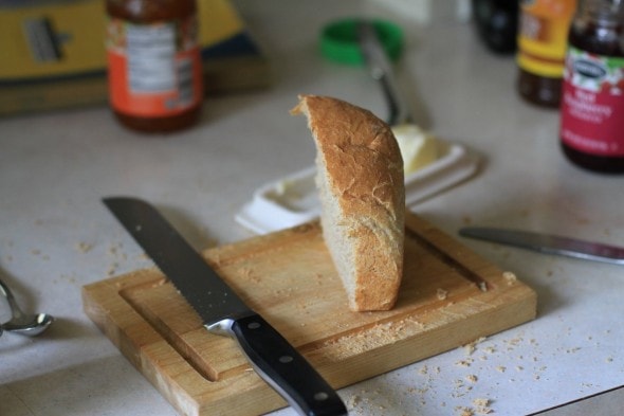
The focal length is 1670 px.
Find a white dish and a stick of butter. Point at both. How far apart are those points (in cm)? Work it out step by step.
White dish: at (307, 204), depth ≈ 122.7 cm
Stick of butter: at (416, 146), depth ≈ 123.8 cm
Offset across the image ≈ 9.1 cm
Depth offset = 123.8 − 122.7 = 1.1 cm
Distance = √(offset across the image² + depth offset²) = √(9.1² + 1.1²) = 9.2 cm
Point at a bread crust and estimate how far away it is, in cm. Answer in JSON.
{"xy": [360, 199], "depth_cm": 104.6}
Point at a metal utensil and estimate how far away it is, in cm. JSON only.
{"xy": [382, 72], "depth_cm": 141.0}
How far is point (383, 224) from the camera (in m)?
1.047
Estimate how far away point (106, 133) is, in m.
1.369
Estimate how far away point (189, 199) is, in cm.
125.4
